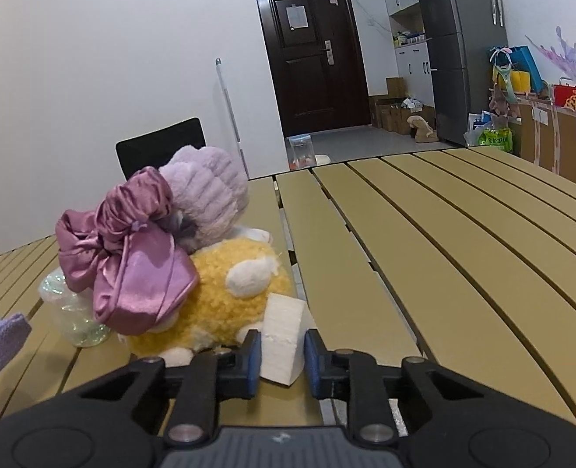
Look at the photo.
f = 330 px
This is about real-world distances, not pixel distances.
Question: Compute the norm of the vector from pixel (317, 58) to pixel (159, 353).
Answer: 3.97 m

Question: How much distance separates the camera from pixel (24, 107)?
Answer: 1.36 m

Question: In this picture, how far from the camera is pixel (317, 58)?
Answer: 3.46 m

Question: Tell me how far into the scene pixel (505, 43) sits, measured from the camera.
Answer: 1.84 m

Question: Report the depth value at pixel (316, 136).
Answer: 3.57 m

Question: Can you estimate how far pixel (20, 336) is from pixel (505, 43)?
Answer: 3.02 m

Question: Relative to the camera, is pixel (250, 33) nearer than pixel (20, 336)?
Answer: No

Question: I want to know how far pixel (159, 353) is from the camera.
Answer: 0.15 m

